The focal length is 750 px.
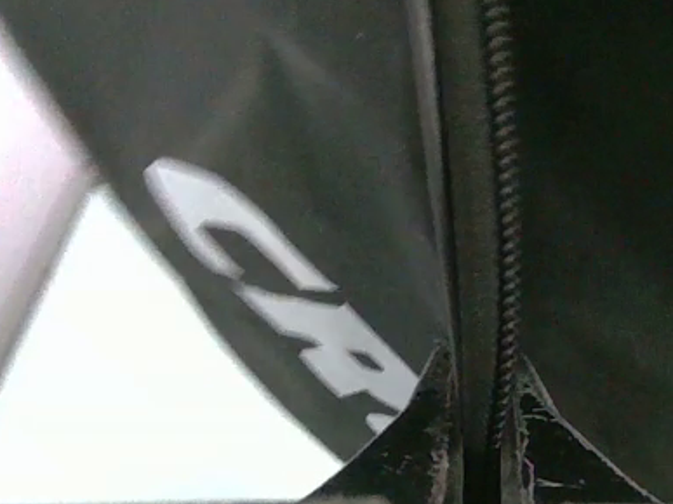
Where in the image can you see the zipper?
(506, 207)

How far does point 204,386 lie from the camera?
46.8cm

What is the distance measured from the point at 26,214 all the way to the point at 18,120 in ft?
0.20

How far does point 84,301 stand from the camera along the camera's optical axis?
508 millimetres

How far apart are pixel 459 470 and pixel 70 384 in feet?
1.40

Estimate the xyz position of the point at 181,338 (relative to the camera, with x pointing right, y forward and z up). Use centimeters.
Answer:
(-9.1, 48.5, -5.3)

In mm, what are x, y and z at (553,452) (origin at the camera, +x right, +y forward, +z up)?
(27, 89, -25)

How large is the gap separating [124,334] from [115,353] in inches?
0.50

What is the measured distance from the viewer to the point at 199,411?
46.1 cm

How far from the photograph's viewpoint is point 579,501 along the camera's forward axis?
7.5 centimetres

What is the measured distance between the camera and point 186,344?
0.48 m

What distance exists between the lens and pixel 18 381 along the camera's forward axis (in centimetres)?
48.6

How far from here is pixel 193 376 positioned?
18.58 inches

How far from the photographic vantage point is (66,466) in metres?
0.46

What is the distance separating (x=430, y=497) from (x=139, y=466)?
0.40m
